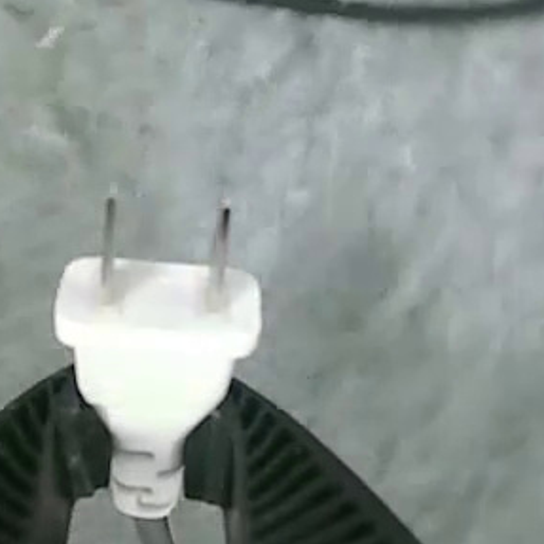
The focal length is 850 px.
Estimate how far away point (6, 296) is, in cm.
18.5
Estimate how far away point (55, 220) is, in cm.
17.6
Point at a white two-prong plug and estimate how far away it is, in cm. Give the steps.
Pixel: (158, 332)
Opposite edges: (56, 300), (227, 386)
Span in pixels = sqrt((227 - 56)^2 + (386 - 300)^2) = 191 px
Physical span ≈ 2.4 cm
Depth = focal length * physical span / span in pixels = 850 * 2.4 / 191 = 10.7 cm
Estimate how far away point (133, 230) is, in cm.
17.6
